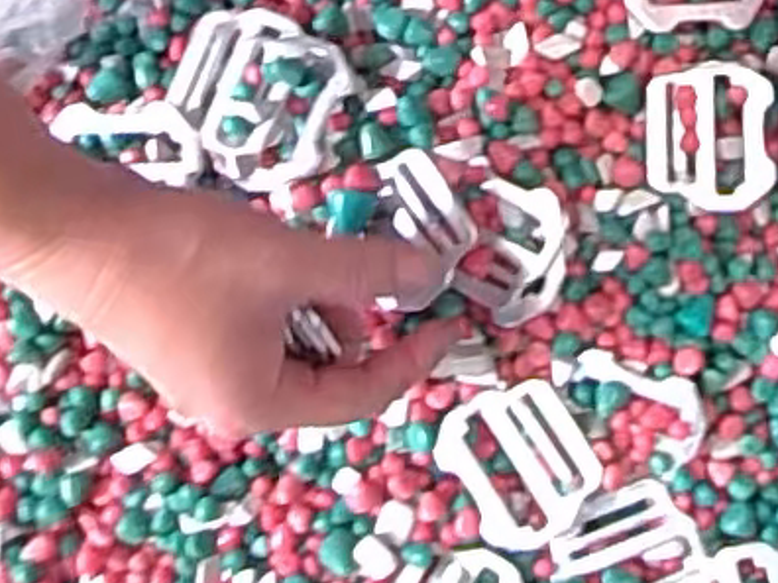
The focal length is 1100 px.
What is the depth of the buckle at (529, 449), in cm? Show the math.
Edge pixels: (478, 393), (565, 533)
Real size ≈ 6.1 cm
Size in pixels = √((565 − 478)² + (533 − 393)²) = 165 px
Depth = focal length × real size / size in pixels = 1100 × 6.1 / 165 = 40.7 cm
